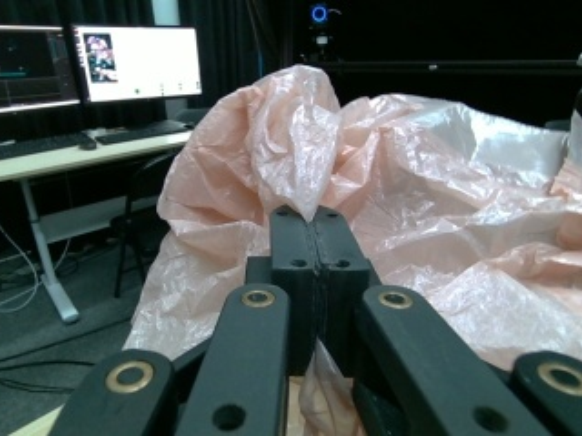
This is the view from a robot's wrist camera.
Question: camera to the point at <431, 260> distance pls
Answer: 0.13 m

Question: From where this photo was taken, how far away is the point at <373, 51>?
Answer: 1.53 m

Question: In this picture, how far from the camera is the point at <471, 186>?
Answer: 0.15 m

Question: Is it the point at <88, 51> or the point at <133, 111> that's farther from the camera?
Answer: The point at <133, 111>

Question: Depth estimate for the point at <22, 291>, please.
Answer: 1.95 m

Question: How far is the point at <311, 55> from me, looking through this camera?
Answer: 1.69 m

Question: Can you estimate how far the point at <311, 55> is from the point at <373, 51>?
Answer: 0.28 m

